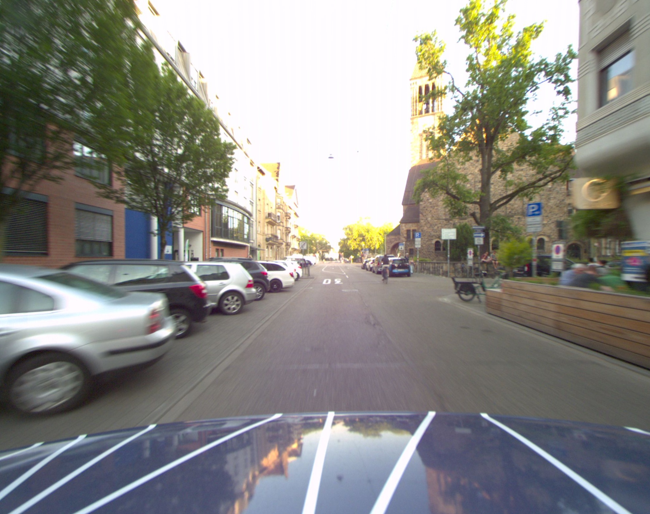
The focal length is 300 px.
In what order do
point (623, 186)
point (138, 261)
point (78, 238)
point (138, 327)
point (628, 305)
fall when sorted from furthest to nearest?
point (138, 261) > point (78, 238) > point (623, 186) > point (628, 305) > point (138, 327)

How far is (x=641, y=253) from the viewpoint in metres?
7.20

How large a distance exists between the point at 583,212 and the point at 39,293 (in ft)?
37.2

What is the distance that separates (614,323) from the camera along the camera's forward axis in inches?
156

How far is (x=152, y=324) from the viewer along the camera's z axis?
3530 millimetres

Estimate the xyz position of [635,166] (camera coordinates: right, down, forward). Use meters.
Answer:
(7.88, -2.30, 7.43)

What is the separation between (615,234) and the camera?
8.09 m

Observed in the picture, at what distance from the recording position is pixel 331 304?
10.7 meters

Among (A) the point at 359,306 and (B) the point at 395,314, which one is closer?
(B) the point at 395,314

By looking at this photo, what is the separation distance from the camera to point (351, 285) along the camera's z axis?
1802 cm

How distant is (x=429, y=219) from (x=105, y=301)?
1589 inches

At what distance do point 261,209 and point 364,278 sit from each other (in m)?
29.4

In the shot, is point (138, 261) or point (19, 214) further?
point (138, 261)

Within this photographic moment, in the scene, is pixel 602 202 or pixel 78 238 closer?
pixel 602 202

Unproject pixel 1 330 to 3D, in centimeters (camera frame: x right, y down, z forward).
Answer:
(-293, 67, 275)

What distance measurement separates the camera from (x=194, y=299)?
573 cm

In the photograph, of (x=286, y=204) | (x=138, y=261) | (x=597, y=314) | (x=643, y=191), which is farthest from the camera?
(x=286, y=204)

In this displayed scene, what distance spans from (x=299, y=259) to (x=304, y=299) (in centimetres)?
4321

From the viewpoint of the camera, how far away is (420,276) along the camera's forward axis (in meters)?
23.5

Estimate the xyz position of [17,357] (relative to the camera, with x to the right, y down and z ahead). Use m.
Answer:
(-2.80, 0.92, 2.75)

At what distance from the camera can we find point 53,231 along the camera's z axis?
42.5 ft

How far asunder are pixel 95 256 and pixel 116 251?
130 cm

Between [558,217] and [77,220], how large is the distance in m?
43.2
